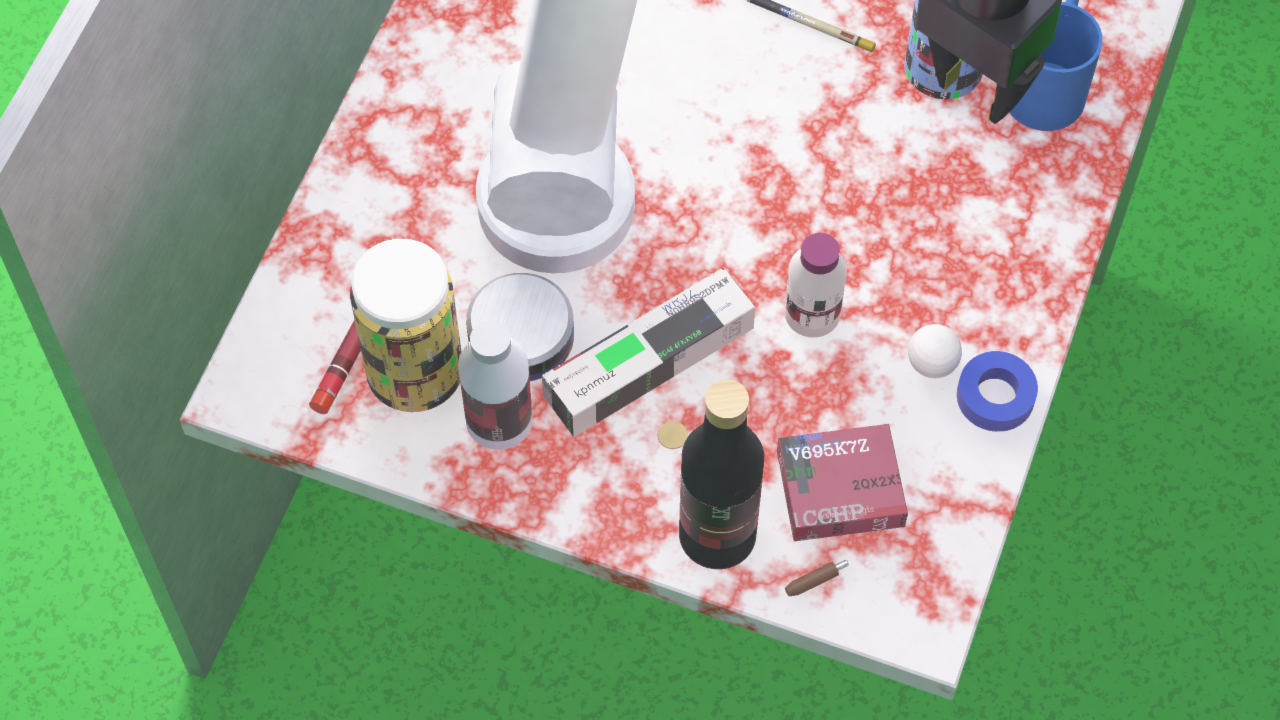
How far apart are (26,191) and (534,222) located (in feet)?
1.360

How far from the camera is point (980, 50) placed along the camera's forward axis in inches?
70.79

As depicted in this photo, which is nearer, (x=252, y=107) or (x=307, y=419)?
(x=307, y=419)

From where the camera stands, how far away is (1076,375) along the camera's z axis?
271.1 centimetres

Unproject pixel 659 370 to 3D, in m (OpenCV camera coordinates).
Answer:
(0.015, 0.008, 1.968)

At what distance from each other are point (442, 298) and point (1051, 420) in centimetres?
101.8

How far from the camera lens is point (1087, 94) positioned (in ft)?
6.848

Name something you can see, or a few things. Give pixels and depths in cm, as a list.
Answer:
- jar (406, 325): 185.5 cm

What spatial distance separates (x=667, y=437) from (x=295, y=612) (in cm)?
74.7

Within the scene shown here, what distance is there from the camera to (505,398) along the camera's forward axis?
1.891 metres

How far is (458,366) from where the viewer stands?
1893 millimetres

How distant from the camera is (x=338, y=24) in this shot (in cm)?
229.6

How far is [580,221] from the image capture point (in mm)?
1984

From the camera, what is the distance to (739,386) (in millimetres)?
1733

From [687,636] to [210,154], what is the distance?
0.779 meters

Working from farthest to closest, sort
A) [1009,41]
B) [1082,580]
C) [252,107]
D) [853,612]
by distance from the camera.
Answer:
[1082,580]
[252,107]
[853,612]
[1009,41]

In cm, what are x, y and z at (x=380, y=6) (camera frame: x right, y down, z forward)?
(-24.8, -33.8, 239.8)
